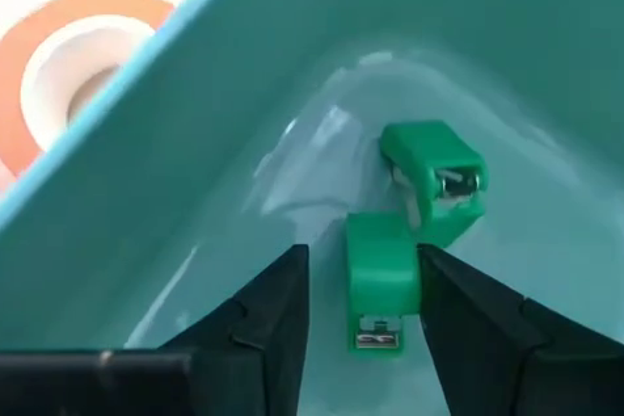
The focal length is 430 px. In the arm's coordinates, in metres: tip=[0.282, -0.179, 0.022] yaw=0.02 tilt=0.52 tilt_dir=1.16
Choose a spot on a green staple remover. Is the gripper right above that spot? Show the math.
Green staple remover: at (386, 277)
Spot straight below the gripper: (359, 258)
Gap right in the image ≈ 0.002 m
Gap up in the image ≈ -0.004 m
Image right, in the arm's axes = (cos(yaw), sin(yaw)) = (cos(0.02), sin(0.02)) = (1.000, 0.020)
Image up, in the arm's axes = (-sin(yaw), cos(yaw)) = (-0.020, 1.000)
Move = gap right × image right + gap up × image up = 0.002 × (1.000, 0.020) + (-0.004) × (-0.020, 1.000) = (0.002, -0.004) m
New position = tip + move = (0.282, -0.179) + (0.002, -0.004) = (0.284, -0.183) m
Length of the move = √(0.002² + (-0.004)²) = 0.004 m
Lined up (within 0.02 m)? 0.004 < 0.02, so yes
